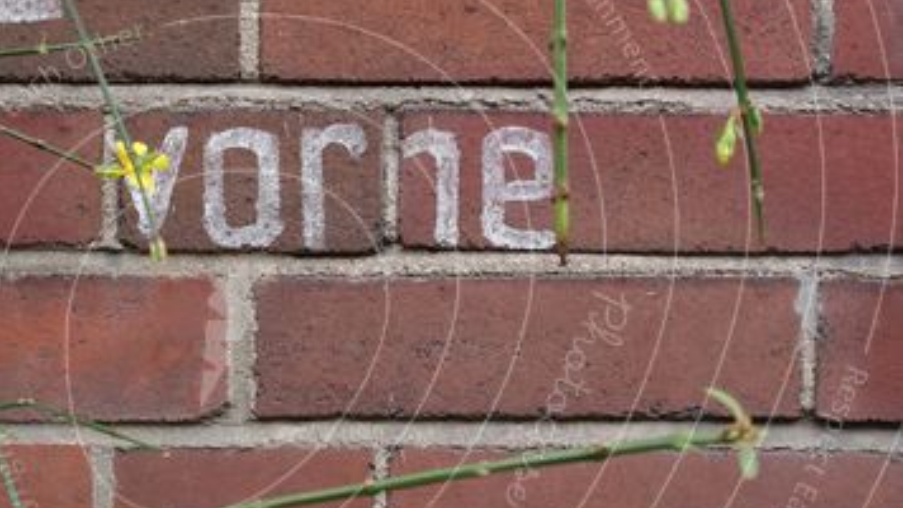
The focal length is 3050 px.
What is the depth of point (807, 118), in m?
1.39
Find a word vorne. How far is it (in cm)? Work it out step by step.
Pixel: (313, 181)
Edge pixels: (125, 186), (551, 181)
Size in the image = √((551 - 125)² + (186 - 181)²) = 426 px
True size ≈ 19.4 cm
Distance from the camera = focal length × true size / size in the image = 3050 × 19.4 / 426 = 138.9 cm
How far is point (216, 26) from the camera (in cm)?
139.0
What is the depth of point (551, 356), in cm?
138.8
